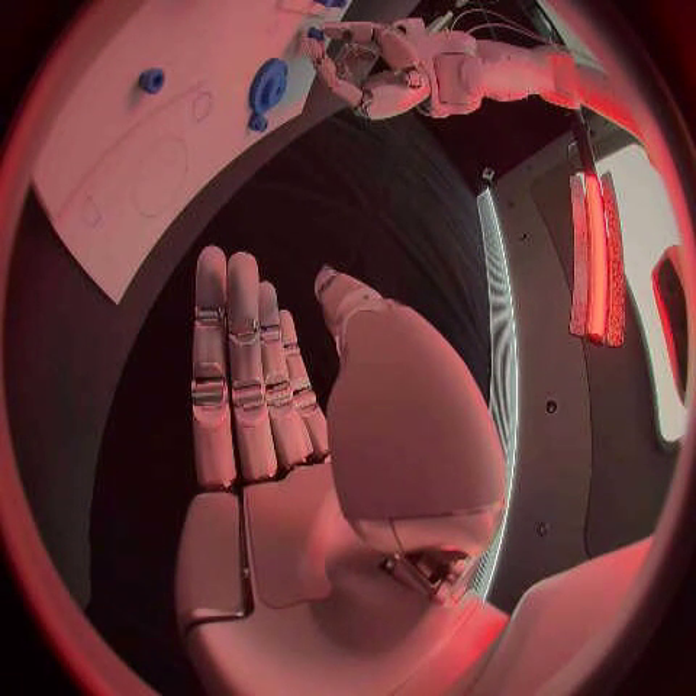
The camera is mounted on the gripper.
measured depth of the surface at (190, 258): 21.5 cm.
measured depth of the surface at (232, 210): 26.0 cm.
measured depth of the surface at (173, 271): 19.8 cm.
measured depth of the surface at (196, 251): 22.2 cm.
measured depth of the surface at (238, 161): 20.7 cm.
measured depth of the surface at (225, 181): 21.1 cm.
